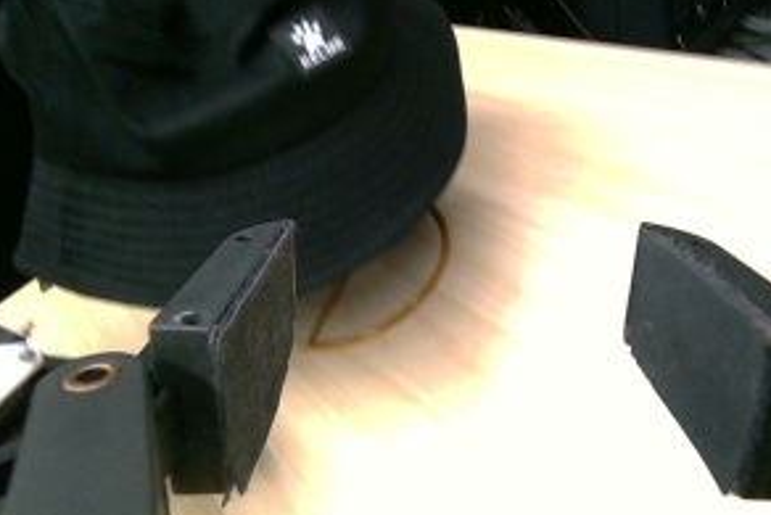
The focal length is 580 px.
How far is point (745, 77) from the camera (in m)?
0.424
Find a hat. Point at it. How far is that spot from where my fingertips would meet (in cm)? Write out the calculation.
Where the fingertips would meet: at (451, 249), depth ≈ 11.2 cm
Hat: at (231, 99), depth ≈ 27.1 cm
Forward = object depth - fingertip depth = 27.1 - 11.2 = 15.9 cm
Right of the fingertips ≈ -9.1 cm
Down from the fingertips ≈ -6.2 cm
Distance = √(forward² + right² + down²) = √(15.9² + (-9.1)² + (-6.2)²) = 19.3 cm
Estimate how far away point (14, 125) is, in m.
1.031
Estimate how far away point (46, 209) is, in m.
0.299
